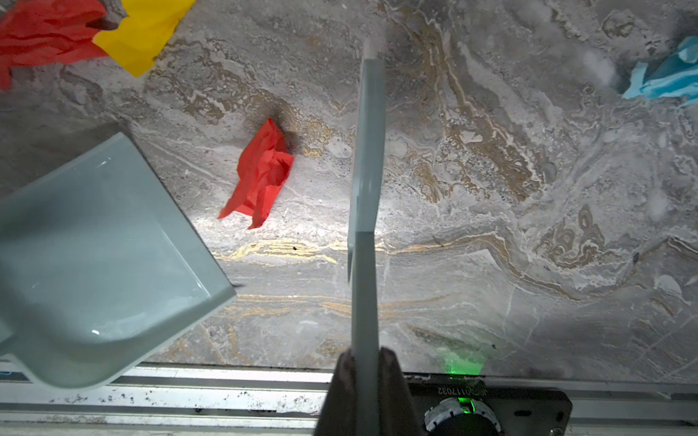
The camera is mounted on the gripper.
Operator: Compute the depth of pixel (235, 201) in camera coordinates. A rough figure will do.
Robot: 9 inches
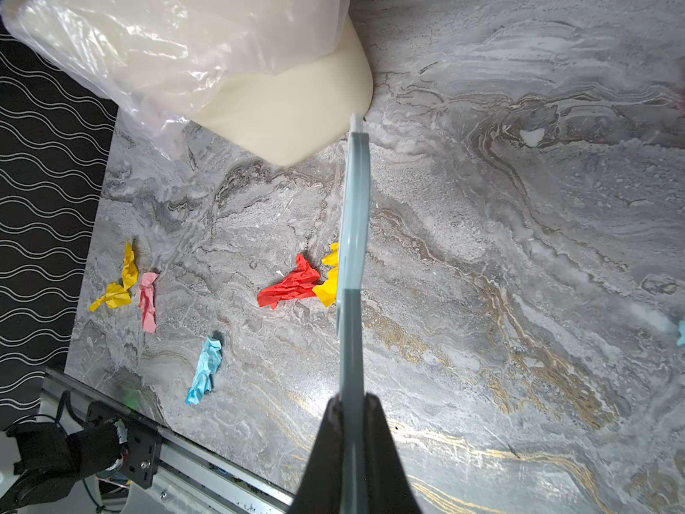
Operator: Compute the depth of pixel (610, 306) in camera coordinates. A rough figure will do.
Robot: 9 inches
